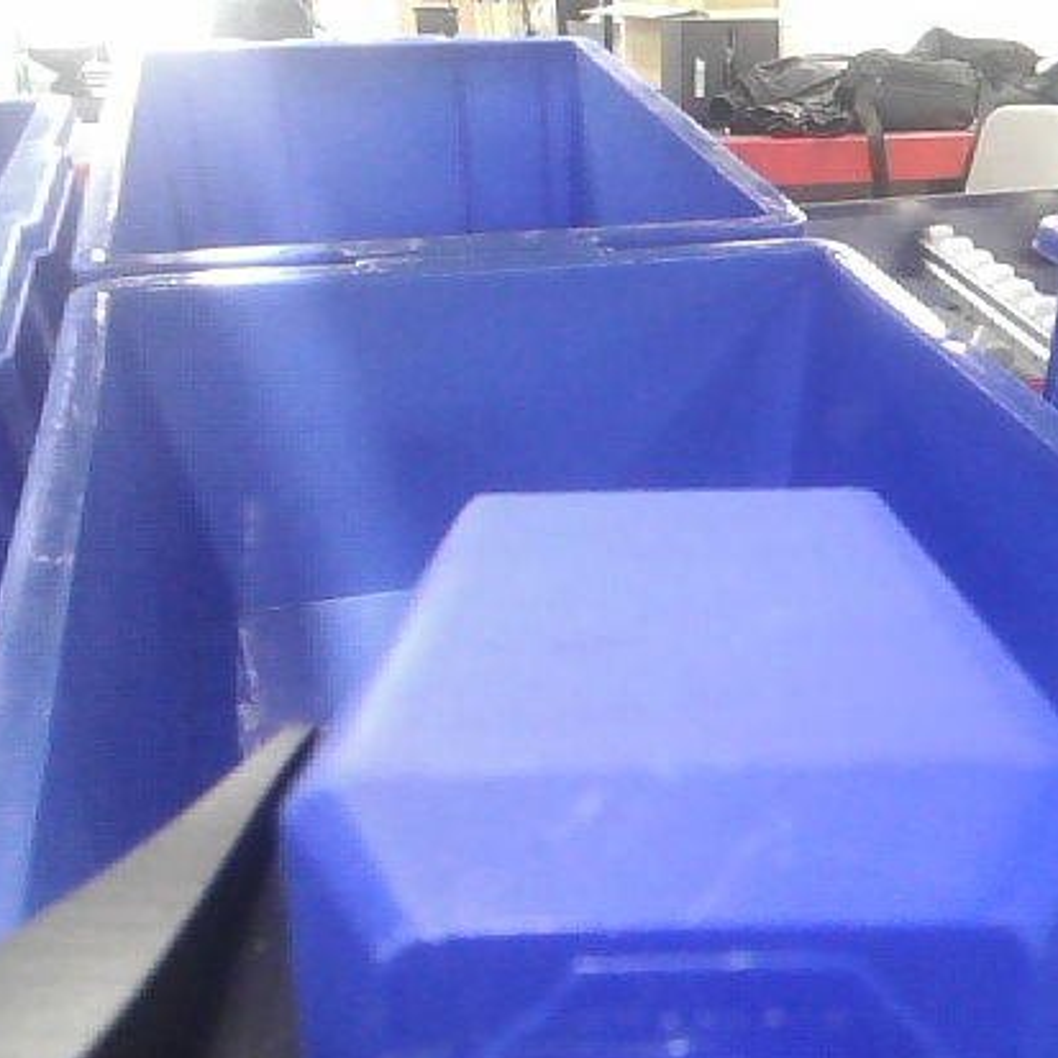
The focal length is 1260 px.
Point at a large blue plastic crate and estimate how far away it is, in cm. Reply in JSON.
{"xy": [283, 152], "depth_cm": 93.9}
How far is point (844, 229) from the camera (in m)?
1.123
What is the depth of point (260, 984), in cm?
8.7
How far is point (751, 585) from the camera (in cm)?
9.6
